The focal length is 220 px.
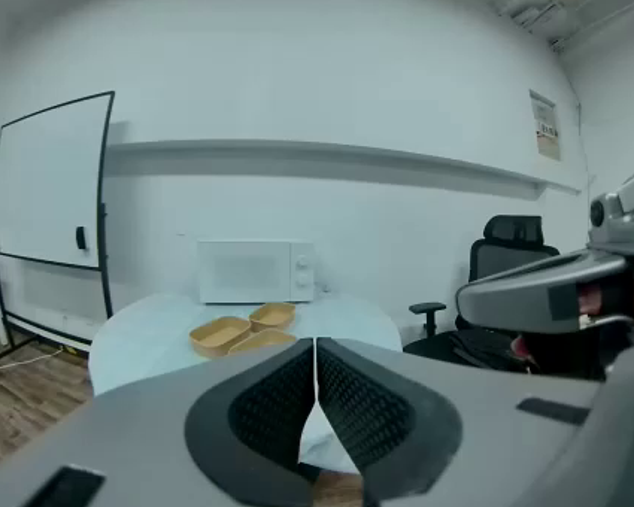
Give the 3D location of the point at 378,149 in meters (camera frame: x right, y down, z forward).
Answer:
(0.326, -0.542, 1.088)

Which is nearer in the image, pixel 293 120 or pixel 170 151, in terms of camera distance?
pixel 293 120

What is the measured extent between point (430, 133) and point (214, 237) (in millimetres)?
1342

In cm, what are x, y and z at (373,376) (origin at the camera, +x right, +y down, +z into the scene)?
(2.0, 4.4, 7.5)

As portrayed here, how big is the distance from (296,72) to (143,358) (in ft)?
4.388

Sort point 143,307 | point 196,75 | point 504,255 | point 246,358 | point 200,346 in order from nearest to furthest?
1. point 246,358
2. point 200,346
3. point 143,307
4. point 196,75
5. point 504,255

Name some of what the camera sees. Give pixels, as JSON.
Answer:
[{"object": "containers", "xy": [240, 331]}]

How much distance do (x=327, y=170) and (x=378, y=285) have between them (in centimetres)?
73.1

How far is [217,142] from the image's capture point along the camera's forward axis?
1011 millimetres

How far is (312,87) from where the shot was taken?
37.95 inches

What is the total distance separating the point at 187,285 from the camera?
47.46 inches

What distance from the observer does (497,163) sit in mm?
1153

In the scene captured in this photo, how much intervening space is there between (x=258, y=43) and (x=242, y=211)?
94.2 cm

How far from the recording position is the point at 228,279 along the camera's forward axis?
83.3cm

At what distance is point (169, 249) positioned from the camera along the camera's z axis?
1.165m

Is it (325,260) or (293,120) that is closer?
(293,120)

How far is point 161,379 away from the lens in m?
0.067

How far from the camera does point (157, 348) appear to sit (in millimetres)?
518
